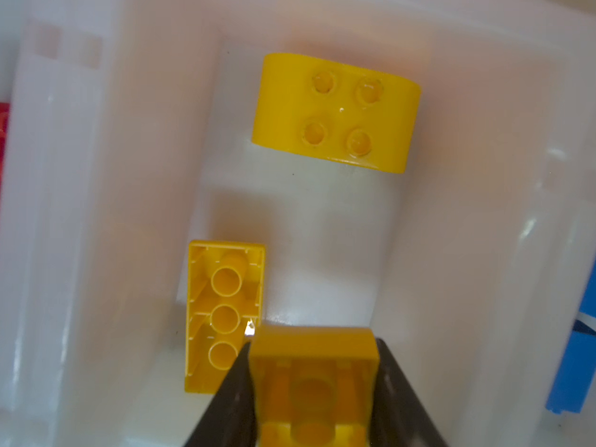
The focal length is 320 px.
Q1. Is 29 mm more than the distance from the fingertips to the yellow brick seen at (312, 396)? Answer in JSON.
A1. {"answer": true}

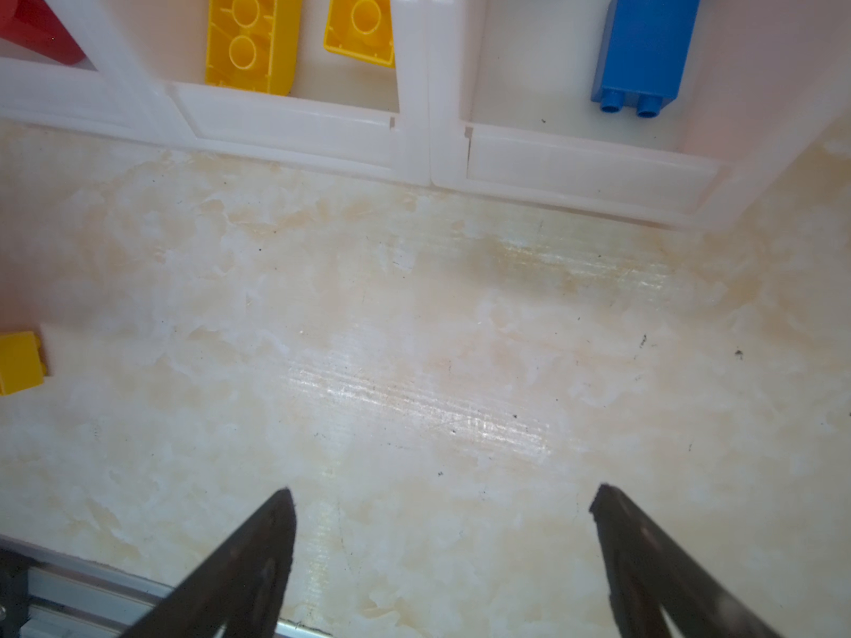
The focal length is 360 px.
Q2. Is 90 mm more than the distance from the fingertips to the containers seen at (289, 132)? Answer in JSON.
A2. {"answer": false}

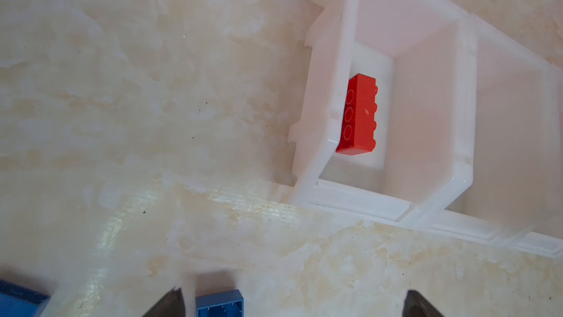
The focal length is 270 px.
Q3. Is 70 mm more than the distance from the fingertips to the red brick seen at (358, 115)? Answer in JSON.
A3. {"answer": false}

